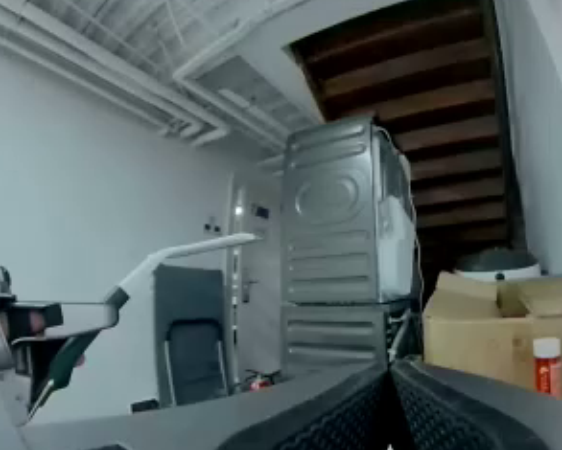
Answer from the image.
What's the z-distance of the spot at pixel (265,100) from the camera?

2.51 meters

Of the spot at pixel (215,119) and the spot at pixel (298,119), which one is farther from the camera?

the spot at pixel (298,119)

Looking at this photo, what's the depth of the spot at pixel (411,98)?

1.70 meters

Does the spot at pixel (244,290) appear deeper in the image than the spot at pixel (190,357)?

yes

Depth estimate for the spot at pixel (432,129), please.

1.77 meters

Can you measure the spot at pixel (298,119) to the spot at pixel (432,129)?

1.34 meters

